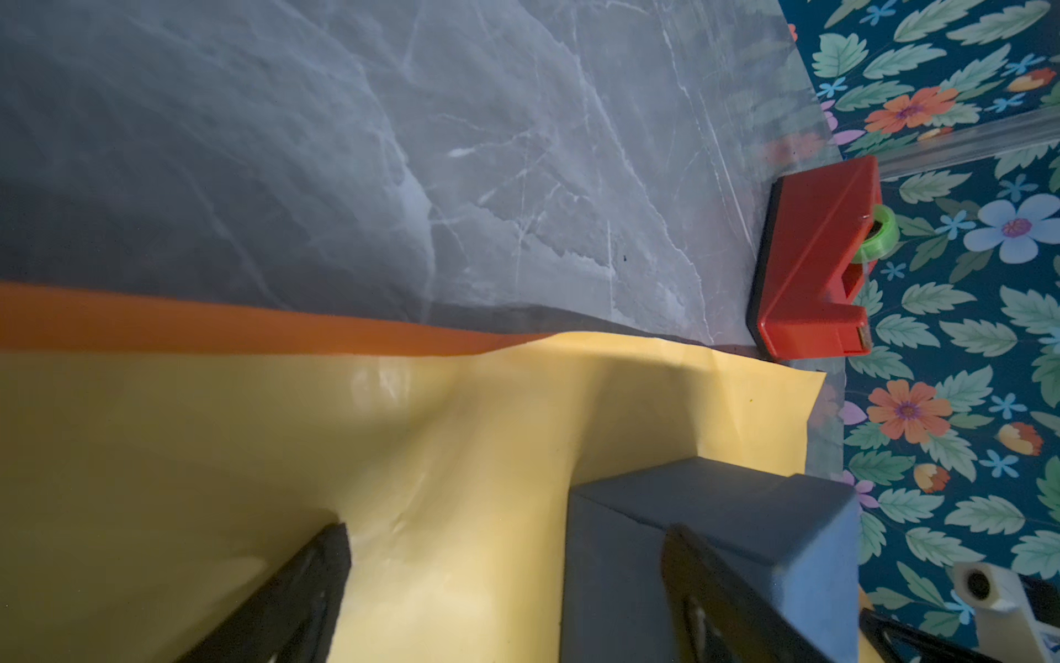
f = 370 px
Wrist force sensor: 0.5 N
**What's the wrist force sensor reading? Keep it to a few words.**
0.5 N

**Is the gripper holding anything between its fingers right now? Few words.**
No, nothing held

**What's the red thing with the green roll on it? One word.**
Dispenser

**Give the true size of the red tape dispenser at column 815, row 264 along its longest axis. Tell me briefly.**
It measures roughly 15.6 cm.

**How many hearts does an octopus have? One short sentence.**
An octopus has three hearts.

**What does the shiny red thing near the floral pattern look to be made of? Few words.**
Hard plastic

**What's the z-distance of the red tape dispenser at column 815, row 264 from the camera? Tell me briefly.**
The depth is 28.2 cm.

